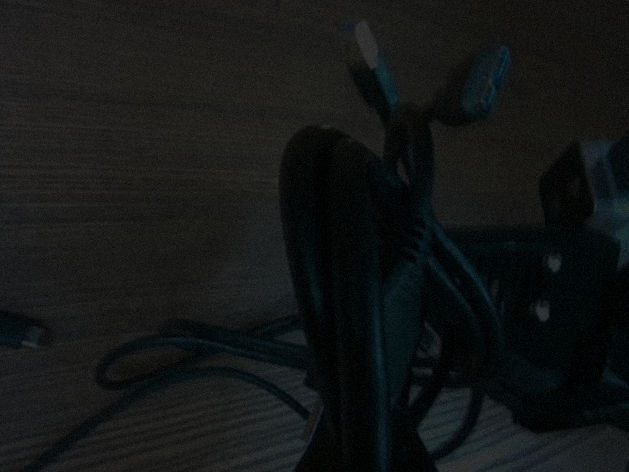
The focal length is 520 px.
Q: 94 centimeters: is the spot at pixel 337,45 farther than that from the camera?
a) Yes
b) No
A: b) No
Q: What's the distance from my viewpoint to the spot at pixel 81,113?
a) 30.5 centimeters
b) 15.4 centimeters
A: a) 30.5 centimeters
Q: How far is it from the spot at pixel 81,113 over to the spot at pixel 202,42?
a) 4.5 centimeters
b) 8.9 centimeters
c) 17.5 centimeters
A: b) 8.9 centimeters
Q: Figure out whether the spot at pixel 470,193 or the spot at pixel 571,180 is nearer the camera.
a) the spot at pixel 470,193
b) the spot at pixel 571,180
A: b) the spot at pixel 571,180
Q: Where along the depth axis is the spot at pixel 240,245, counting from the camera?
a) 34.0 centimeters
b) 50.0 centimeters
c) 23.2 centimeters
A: a) 34.0 centimeters
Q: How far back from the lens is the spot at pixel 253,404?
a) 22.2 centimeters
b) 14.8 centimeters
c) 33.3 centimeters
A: c) 33.3 centimeters
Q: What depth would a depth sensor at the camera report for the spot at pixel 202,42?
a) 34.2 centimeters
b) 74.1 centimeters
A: a) 34.2 centimeters
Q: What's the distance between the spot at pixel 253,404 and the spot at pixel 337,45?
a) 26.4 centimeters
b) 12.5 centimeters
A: a) 26.4 centimeters
